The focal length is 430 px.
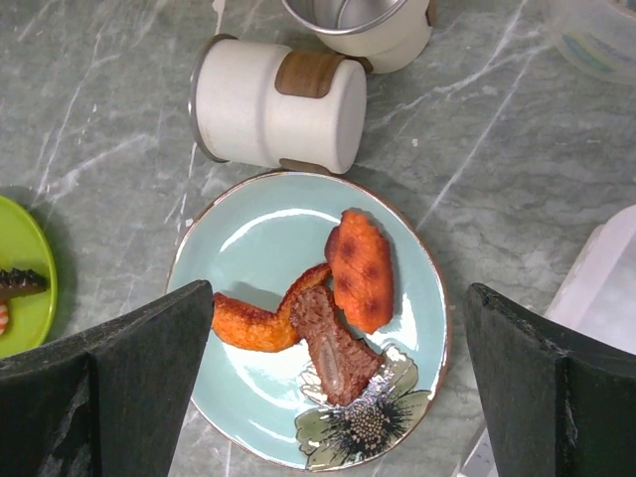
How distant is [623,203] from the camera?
23.3 centimetres

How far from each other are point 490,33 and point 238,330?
0.809 ft

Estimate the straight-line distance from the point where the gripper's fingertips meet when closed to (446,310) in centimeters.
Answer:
12.3

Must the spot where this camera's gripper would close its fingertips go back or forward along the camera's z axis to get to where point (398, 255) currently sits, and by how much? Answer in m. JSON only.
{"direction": "forward", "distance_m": 0.116}

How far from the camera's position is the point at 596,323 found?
23.8 cm

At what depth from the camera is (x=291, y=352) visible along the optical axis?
0.991 ft

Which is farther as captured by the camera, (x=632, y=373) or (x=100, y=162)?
(x=100, y=162)

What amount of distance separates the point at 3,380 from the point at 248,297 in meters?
0.241

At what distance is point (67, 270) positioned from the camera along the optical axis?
382 millimetres

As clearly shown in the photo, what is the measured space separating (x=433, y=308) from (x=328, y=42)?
0.162 metres

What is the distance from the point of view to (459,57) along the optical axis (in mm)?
261

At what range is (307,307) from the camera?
277mm

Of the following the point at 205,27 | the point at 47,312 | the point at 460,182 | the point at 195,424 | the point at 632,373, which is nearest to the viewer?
the point at 632,373

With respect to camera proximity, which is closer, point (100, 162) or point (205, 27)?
point (205, 27)

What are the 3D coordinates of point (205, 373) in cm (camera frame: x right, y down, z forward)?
(-8.0, 9.7, 31.7)

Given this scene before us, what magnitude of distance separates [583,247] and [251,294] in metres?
0.215

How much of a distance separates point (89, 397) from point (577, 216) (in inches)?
10.02

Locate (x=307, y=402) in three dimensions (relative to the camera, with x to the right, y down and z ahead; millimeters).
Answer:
(-7, 114, 299)

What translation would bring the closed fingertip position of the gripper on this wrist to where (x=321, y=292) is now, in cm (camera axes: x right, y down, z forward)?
(-0.4, 1.6, 12.5)

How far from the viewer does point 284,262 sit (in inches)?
11.76

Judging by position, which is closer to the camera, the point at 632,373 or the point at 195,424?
the point at 632,373

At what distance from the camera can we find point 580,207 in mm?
240

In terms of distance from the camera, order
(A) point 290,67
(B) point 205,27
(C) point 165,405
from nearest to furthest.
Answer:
(C) point 165,405 < (A) point 290,67 < (B) point 205,27

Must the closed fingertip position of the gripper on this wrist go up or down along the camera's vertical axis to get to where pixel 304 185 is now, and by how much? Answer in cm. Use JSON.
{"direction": "up", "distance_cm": 5.2}

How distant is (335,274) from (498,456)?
0.168 metres

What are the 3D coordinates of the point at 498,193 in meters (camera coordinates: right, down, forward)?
(0.111, -0.028, 0.257)

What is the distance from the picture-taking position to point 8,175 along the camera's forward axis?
1.316 ft
